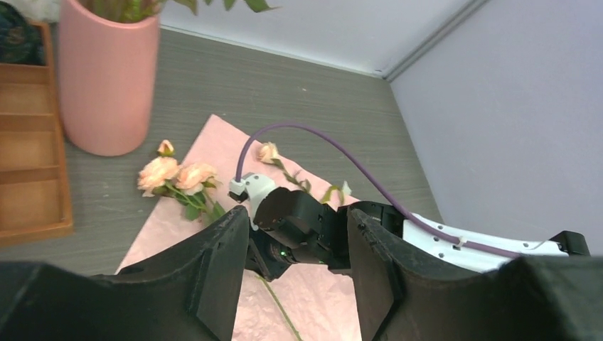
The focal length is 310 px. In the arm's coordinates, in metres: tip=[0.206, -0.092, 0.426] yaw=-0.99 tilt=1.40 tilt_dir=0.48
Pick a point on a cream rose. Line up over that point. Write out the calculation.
Cream rose: pixel (160, 170)
Where the gripper would land: (159, 298)
Offset right in the picture ~ -0.045 m
Offset up in the picture ~ 0.179 m
Picture right, in the arm's axes = (cos(yaw), sin(yaw)) = (cos(-0.99), sin(-0.99)) = (0.549, -0.836)
Picture up, in the arm's axes = (-sin(yaw), cos(yaw)) = (0.836, 0.549)
Move = offset right * picture right + offset up * picture up = -0.045 * (0.549, -0.836) + 0.179 * (0.836, 0.549) = (0.125, 0.136) m
Target = tip + move = (0.206, -0.092) + (0.125, 0.136) = (0.331, 0.044) m
Distance to move = sqrt(0.125**2 + 0.136**2) = 0.185 m
Lined up already (within 0.02 m)? 0.185 >= 0.02, so no
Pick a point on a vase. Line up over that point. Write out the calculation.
Vase: pixel (107, 49)
Where the gripper would land: (159, 298)
Offset right in the picture ~ -0.134 m
Offset up in the picture ~ 0.211 m
Picture right, in the arm's axes = (cos(yaw), sin(yaw)) = (cos(-0.99), sin(-0.99)) = (0.549, -0.836)
Picture up, in the arm's axes = (-sin(yaw), cos(yaw)) = (0.836, 0.549)
Move = offset right * picture right + offset up * picture up = -0.134 * (0.549, -0.836) + 0.211 * (0.836, 0.549) = (0.103, 0.228) m
Target = tip + move = (0.206, -0.092) + (0.103, 0.228) = (0.309, 0.136) m
Distance to move = sqrt(0.103**2 + 0.228**2) = 0.250 m
Lined up already (within 0.02 m)? 0.250 >= 0.02, so no
